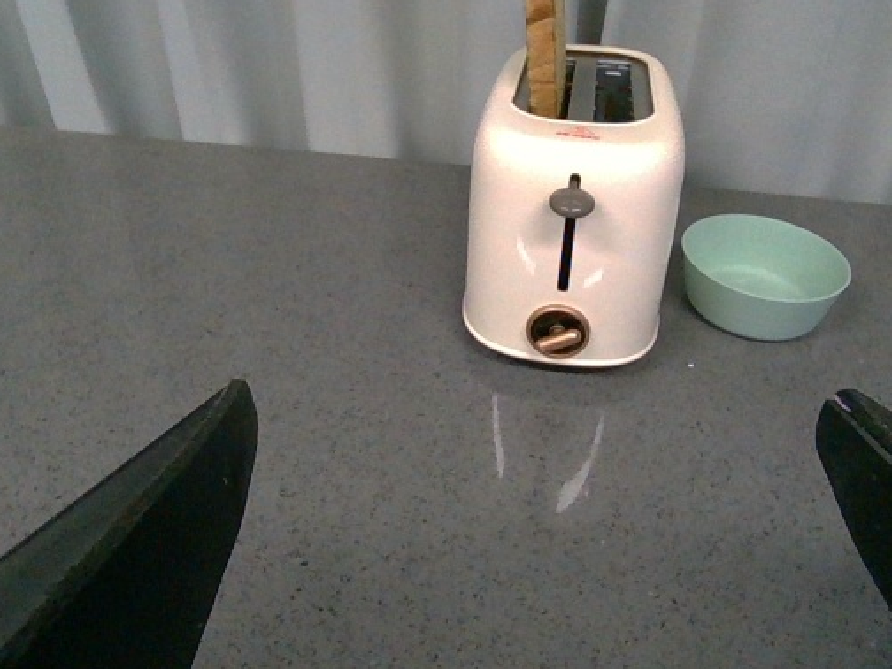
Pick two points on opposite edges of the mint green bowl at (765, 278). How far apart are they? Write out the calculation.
True span ≈ 11.5 cm
Edges: (684, 252), (834, 302)
Span in the image = √((834 - 684)² + (302 - 252)²) = 158 px
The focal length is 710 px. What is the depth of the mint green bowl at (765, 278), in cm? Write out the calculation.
Distance = focal length · true span / span in the image = 710 · 11.5 / 158 = 51.7 cm
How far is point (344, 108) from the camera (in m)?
0.74
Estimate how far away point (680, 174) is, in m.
0.40
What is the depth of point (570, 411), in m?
0.44
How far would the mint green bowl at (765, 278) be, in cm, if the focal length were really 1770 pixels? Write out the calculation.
Distance = focal length · true span / span in the image = 1770 · 11.5 / 158 = 128.8 cm
